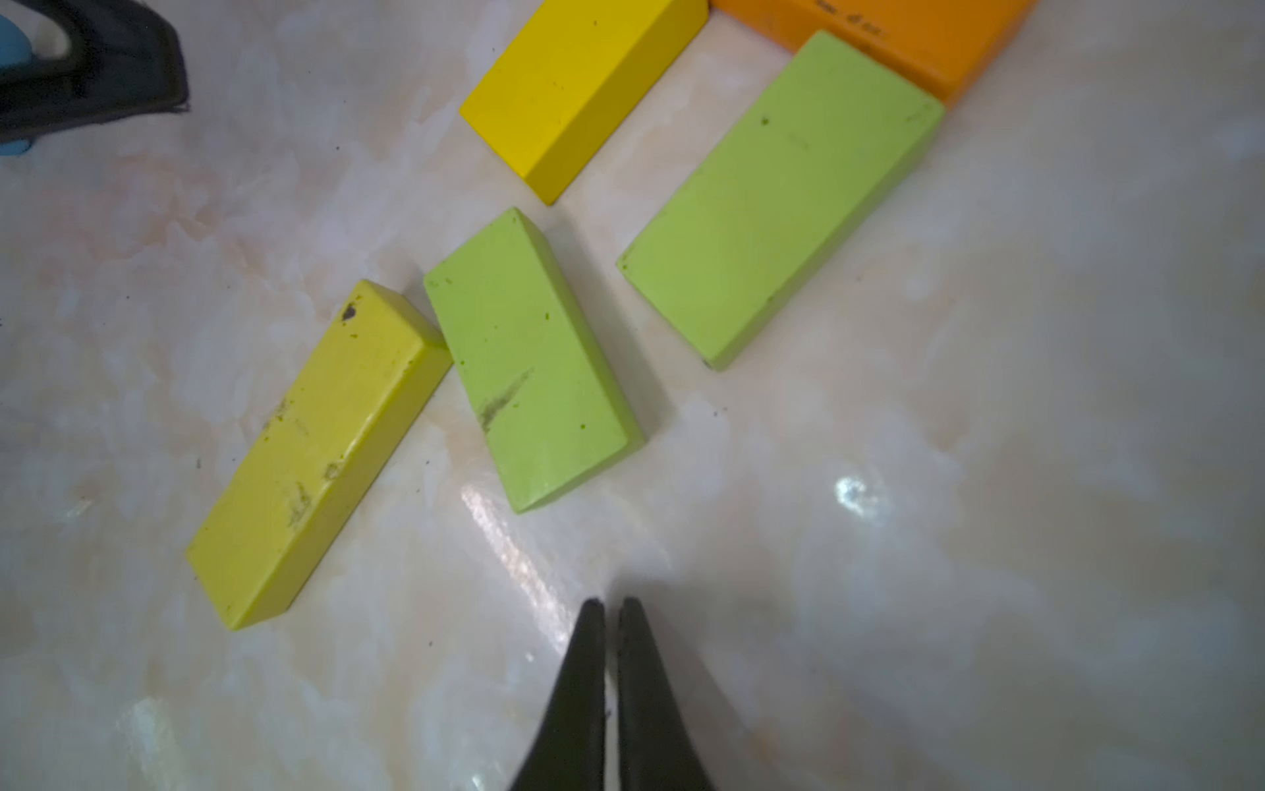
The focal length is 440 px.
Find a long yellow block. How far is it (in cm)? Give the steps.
Location: (379, 360)
Edge pixels: (264, 428), (363, 494)
Apparent size = sqrt((363 - 264)**2 + (494 - 428)**2) = 119 px
True size ~ 3.1 cm
Distance = focal length * true size / apparent size = 440 * 3.1 / 119 = 11.5 cm
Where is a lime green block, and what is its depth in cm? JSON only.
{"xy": [832, 136], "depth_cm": 8.5}
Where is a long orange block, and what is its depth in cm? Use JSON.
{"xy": [933, 39], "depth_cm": 8.2}
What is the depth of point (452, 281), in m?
0.104
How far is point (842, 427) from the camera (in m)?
0.091
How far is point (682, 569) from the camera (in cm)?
9.6
